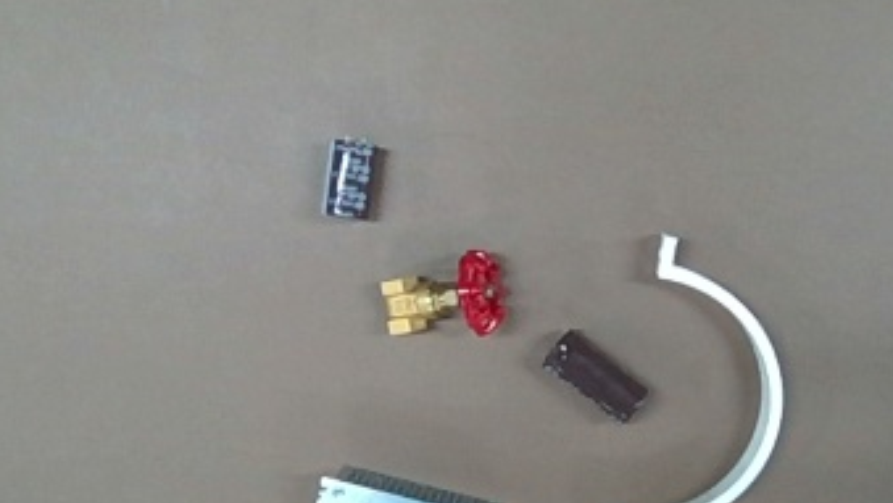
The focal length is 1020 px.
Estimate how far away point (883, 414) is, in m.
0.628
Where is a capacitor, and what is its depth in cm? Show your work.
Location: (596, 377)
Edge pixels: (552, 342), (638, 411)
Apparent size = √((638 − 552)² + (411 − 342)²) = 110 px
Real size ≈ 6.7 cm
Depth = focal length × real size ÷ apparent size = 1020 × 6.7 ÷ 110 = 62.1 cm
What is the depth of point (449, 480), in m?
0.655
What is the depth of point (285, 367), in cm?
65.6
